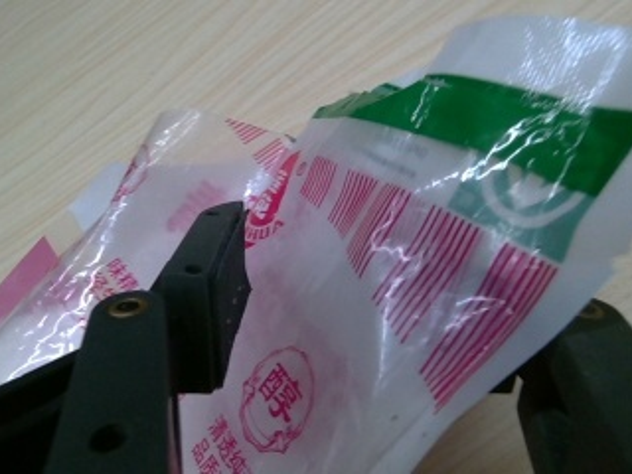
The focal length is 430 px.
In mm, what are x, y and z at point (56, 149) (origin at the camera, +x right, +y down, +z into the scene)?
(-139, -47, 225)

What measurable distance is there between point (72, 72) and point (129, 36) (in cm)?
4.2

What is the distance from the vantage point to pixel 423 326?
0.217 feet

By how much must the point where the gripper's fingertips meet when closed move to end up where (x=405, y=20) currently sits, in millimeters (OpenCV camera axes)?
(32, -95, 72)

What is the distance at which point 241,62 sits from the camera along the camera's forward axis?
20.7 centimetres

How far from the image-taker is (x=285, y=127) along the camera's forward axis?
7.04 inches

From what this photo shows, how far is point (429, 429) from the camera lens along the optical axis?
6.4 cm

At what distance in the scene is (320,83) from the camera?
18.4 centimetres

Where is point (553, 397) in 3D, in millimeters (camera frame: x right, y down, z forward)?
(36, 24, 65)

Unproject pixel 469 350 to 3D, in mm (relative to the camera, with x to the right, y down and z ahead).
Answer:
(23, 17, 64)

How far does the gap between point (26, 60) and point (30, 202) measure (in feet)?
0.442

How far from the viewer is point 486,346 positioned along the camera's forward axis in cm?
6.3

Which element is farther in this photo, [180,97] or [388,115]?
[180,97]

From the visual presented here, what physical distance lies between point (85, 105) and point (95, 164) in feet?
0.164

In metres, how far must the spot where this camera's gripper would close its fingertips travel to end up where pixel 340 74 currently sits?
0.100

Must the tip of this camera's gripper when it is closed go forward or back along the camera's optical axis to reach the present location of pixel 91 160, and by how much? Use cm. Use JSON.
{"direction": "forward", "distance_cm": 9.9}

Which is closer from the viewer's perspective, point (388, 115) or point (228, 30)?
point (388, 115)

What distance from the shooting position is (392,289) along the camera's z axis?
70 millimetres

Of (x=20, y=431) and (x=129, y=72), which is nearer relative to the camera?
(x=20, y=431)

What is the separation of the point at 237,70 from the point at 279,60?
0.071 feet

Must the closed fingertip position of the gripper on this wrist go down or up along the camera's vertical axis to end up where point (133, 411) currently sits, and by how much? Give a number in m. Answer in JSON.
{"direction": "down", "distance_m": 0.019}

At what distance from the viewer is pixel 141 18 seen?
0.844ft

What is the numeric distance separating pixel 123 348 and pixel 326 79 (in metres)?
0.152

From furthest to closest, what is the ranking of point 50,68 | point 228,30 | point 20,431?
point 50,68 → point 228,30 → point 20,431

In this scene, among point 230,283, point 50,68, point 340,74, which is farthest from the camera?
point 50,68

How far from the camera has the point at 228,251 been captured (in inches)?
3.30

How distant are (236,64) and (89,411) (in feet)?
0.622
